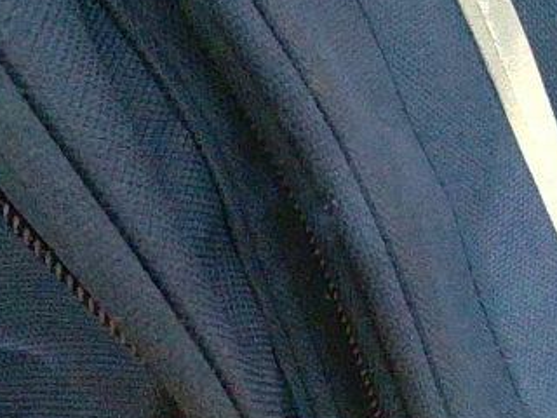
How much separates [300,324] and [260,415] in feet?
0.044

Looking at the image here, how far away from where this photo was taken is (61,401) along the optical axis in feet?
0.287

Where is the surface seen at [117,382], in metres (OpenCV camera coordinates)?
(-0.021, 0.022, 0.087)

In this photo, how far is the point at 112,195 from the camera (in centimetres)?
6.7

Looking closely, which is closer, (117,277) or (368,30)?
(117,277)

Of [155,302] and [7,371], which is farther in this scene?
[7,371]

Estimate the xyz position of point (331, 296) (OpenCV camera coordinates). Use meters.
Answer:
(0.007, 0.011, 0.086)

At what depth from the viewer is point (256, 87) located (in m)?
0.074

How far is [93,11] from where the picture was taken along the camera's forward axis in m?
0.072

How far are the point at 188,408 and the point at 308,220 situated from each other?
2.6 cm

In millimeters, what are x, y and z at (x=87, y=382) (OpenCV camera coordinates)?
(-24, 22, 87)

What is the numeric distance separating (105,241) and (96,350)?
0.027 m

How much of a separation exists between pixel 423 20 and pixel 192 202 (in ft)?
0.149

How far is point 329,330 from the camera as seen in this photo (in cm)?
8.7

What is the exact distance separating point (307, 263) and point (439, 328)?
21mm

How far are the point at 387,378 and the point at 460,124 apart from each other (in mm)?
40

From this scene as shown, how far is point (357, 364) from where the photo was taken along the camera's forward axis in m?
0.090

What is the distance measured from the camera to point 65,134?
65mm

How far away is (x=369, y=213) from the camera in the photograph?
0.080 metres

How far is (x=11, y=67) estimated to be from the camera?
0.208 ft
